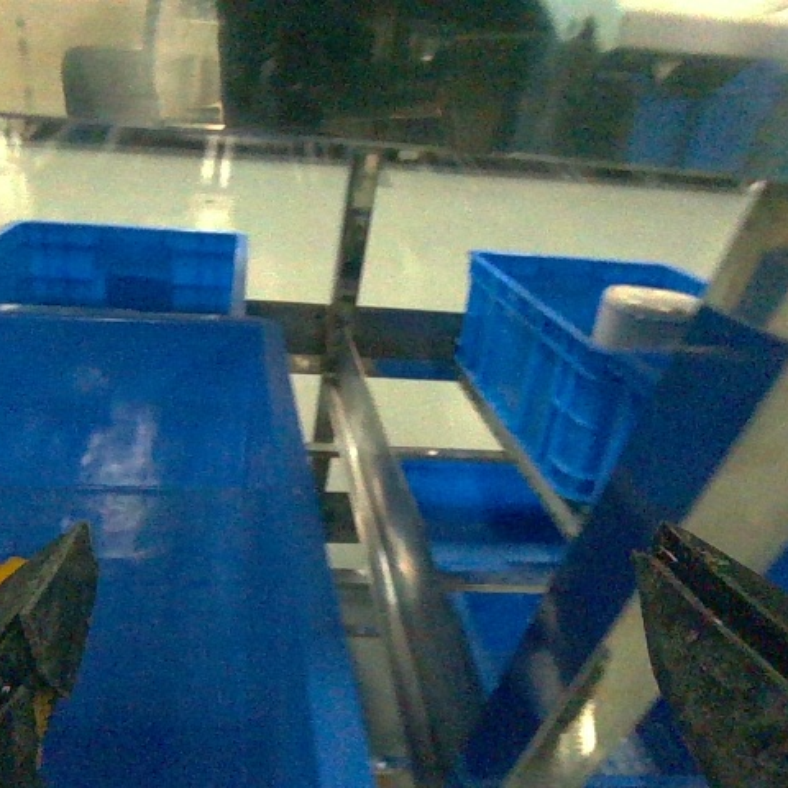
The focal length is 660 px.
You're trying to reach the blue bin at (x=210, y=649). Move left or right? Format: JSON
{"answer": "left"}
Up-down offset from the TCP line to the blue bin at (x=210, y=649), per the wrist camera, in mm? Format: JSON Use signs: + is up.
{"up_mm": -313}
How far does the arm still need to advance before the fingertips are even with the blue bin at (x=210, y=649), in mm? Format: JSON
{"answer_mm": 239}
